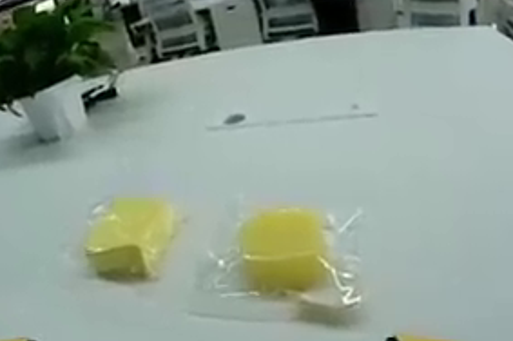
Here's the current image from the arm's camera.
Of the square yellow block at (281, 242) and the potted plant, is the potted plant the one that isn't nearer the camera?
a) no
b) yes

b)

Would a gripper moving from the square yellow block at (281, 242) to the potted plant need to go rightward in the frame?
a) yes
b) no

b)

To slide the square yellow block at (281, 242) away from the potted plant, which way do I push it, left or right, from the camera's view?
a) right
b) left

a)

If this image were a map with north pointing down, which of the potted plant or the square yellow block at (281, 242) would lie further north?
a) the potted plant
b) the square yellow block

b)

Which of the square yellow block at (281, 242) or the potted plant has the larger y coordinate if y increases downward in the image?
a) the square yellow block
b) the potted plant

a)

